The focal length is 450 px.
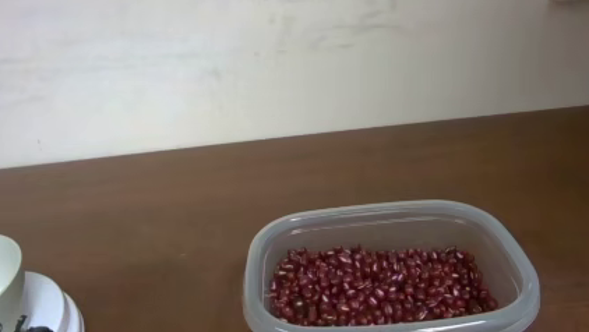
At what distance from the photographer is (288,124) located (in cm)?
62.5

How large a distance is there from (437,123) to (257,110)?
244 mm

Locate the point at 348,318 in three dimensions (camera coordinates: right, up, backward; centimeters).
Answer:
(3.1, -8.8, -25.7)

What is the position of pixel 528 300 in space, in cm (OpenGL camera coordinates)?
(11.9, -6.9, -22.9)

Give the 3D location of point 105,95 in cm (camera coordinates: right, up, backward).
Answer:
(-25.0, 9.3, -59.7)

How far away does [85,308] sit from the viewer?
14.14 inches

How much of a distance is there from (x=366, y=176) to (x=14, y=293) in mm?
356

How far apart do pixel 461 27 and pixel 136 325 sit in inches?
19.78

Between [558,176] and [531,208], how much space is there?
0.247 ft

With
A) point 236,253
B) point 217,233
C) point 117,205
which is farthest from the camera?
point 117,205

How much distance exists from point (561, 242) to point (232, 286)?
27.7cm

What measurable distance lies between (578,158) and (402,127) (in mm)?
208

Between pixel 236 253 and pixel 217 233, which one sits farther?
pixel 217 233

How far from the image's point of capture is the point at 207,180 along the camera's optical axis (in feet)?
1.776

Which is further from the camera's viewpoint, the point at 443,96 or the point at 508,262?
the point at 443,96

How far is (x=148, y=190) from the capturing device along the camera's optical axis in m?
0.534

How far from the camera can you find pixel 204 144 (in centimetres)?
63.3

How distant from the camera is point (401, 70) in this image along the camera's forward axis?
0.598 metres

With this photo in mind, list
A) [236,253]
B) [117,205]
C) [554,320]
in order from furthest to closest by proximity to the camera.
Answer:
[117,205] > [236,253] > [554,320]

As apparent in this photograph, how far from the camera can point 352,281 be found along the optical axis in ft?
0.925

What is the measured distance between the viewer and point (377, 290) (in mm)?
275

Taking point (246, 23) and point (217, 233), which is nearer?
point (217, 233)

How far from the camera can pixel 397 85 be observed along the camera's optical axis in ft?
1.992
